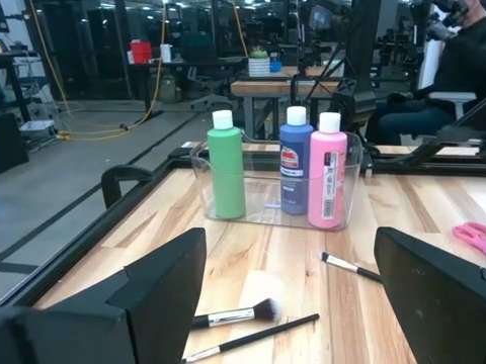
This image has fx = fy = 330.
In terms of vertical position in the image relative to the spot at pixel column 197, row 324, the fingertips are further up.
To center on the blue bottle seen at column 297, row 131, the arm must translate right.
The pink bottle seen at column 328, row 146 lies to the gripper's right.
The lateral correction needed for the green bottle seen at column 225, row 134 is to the left.
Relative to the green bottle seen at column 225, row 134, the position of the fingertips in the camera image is lower.
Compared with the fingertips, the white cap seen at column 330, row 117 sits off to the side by 3 inches to the right.
